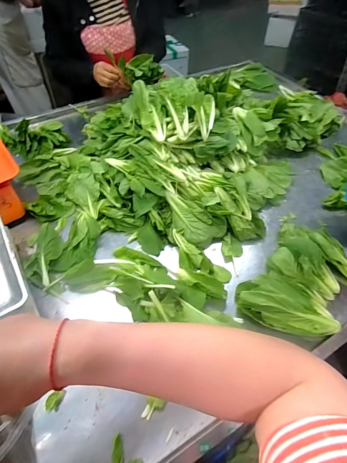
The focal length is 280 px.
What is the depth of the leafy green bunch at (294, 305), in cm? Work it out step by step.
Edges: (239, 284), (337, 332)
Physical span ≈ 21.7 cm
Span in pixels = √((337 - 239)² + (332 - 284)²) = 109 px
Depth = focal length · physical span / span in pixels = 280 · 21.7 / 109 = 55.7 cm
